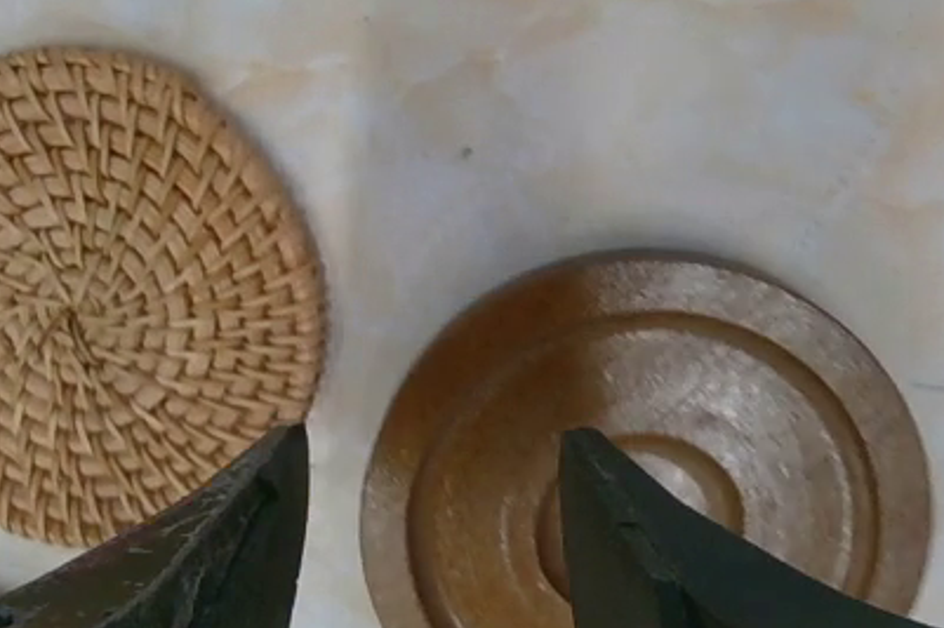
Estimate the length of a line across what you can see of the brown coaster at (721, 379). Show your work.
Real span ≈ 10.9 cm
Edges: (376, 612), (877, 362)
Span in pixels = √((877 - 376)² + (612 - 362)²) = 560 px
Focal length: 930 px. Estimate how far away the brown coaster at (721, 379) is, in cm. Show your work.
Depth = focal length × real span / span in pixels = 930 × 10.9 / 560 = 18.1 cm
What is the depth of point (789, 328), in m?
0.17
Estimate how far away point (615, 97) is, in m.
0.17
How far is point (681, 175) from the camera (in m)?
0.17
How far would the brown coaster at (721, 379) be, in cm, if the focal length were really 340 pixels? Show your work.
Depth = focal length × real span / span in pixels = 340 × 10.9 / 560 = 6.6 cm
